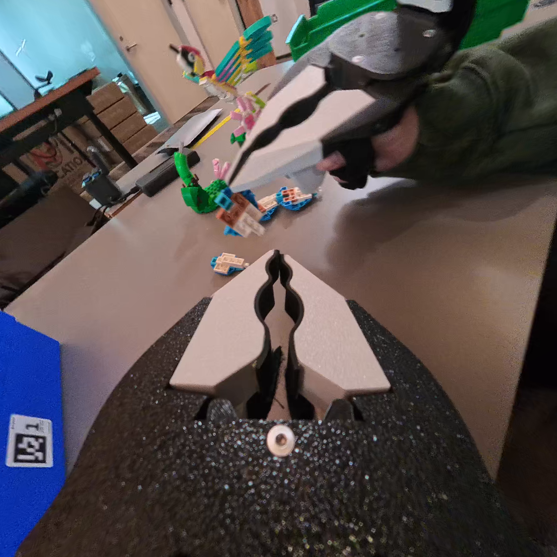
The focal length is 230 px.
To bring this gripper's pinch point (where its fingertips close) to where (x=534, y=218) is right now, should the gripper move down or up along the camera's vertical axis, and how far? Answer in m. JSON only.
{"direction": "up", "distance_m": 0.030}

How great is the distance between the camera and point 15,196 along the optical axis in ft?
5.605

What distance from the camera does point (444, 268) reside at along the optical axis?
0.176 m

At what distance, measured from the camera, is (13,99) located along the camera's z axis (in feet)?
5.366

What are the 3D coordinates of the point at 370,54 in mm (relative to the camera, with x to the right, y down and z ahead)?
(58, -142, 148)

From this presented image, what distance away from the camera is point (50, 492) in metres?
0.160

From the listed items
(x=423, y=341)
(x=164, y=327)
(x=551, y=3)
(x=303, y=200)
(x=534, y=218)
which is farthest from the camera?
(x=551, y=3)

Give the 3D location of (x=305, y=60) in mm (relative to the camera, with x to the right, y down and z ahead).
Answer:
(20, -157, 168)

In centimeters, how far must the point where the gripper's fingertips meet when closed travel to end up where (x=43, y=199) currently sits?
58.1

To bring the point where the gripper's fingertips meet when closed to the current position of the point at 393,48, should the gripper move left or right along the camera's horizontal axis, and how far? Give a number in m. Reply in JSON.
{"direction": "right", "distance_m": 0.071}

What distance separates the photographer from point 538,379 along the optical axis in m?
0.196

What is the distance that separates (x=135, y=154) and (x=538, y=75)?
4263 millimetres

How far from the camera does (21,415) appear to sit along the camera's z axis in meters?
0.178

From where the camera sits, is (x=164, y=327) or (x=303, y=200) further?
(x=303, y=200)

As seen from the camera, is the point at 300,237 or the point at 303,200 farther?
the point at 303,200

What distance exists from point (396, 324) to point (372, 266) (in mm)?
54

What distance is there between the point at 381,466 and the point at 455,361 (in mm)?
128

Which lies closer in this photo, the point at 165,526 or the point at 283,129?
the point at 165,526

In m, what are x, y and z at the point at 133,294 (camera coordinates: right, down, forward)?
(-0.178, 0.019, 0.286)

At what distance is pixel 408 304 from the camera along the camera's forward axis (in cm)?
16.9

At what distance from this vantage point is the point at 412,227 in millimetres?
206

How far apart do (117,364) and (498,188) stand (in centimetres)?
38.3

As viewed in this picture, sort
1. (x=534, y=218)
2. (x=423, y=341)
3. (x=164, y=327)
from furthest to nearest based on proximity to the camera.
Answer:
(x=164, y=327)
(x=534, y=218)
(x=423, y=341)

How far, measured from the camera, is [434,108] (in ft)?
0.584

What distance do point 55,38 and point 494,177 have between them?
14.263 ft

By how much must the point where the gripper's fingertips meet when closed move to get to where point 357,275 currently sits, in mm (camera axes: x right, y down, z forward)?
(67, 12, 45)

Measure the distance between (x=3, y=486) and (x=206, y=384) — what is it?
0.190 metres
